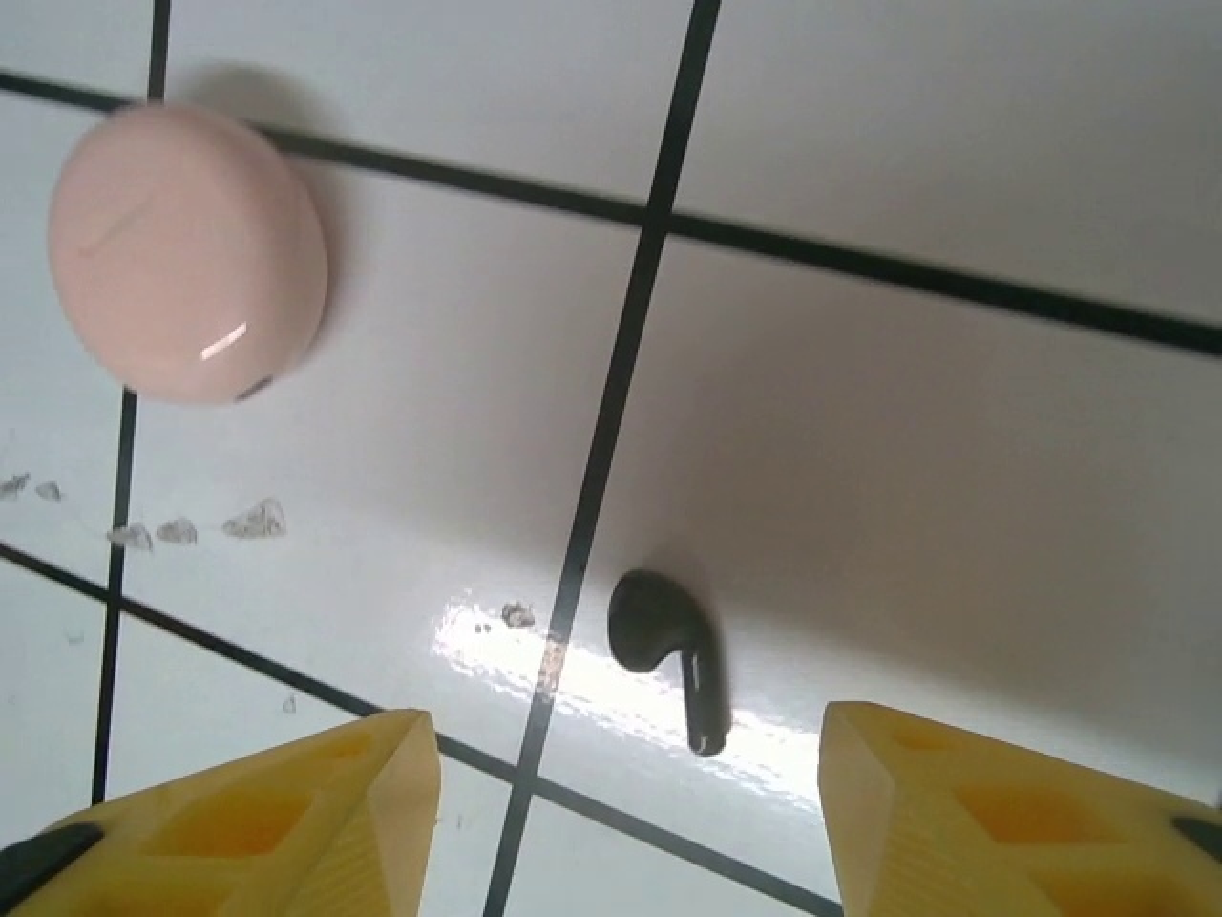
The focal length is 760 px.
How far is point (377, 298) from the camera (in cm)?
13.1
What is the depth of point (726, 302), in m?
0.113
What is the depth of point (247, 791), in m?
0.070
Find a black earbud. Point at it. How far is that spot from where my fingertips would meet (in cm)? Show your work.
Where the fingertips would meet: pixel (627, 744), depth ~ 9.3 cm
Black earbud: pixel (655, 619), depth ~ 12.2 cm
Forward = object depth - fingertip depth = 12.2 - 9.3 = 2.9 cm
Right of the fingertips ~ 0.5 cm
Down from the fingertips ~ -1.0 cm
Distance = sqrt(forward**2 + right**2 + down**2) = sqrt(2.9**2 + 0.5**2 + (-1.0)**2) = 3.1 cm
